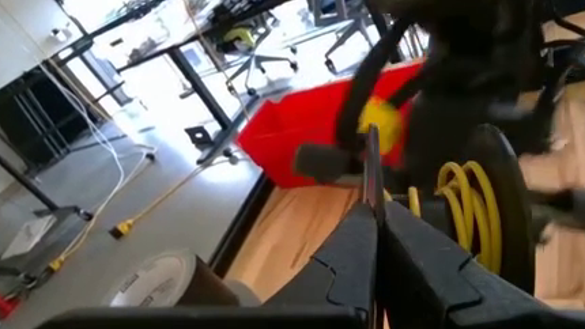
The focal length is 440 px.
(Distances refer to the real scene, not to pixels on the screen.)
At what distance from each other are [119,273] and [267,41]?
2072 mm

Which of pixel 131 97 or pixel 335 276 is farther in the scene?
pixel 131 97

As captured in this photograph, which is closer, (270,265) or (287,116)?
(270,265)

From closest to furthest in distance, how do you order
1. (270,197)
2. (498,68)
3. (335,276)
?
1. (335,276)
2. (498,68)
3. (270,197)

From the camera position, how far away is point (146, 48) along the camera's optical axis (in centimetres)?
270.2

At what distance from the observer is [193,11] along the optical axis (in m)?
2.65

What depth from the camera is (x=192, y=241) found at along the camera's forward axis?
231.2 cm

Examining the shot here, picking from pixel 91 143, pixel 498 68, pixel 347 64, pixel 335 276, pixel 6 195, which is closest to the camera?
pixel 335 276

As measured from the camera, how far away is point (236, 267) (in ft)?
1.92

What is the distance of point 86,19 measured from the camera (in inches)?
150.30

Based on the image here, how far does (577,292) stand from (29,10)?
431.4cm

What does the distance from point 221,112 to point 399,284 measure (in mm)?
3253

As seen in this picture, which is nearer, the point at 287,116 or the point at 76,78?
the point at 287,116

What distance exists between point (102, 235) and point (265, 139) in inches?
105.05

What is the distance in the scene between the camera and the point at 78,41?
3.86 metres

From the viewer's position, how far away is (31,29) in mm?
3704

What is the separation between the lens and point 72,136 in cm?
442.4

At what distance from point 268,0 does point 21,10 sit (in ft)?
8.54

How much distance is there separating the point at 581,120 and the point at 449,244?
19.55 inches

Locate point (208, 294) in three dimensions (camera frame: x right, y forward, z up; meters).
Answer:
(-0.074, 0.405, -0.117)

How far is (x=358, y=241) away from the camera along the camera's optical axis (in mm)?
79

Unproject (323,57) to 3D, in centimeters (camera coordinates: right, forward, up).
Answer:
(24.2, 337.0, 82.3)

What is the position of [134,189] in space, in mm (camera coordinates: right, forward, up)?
(-1147, 3319, -182)
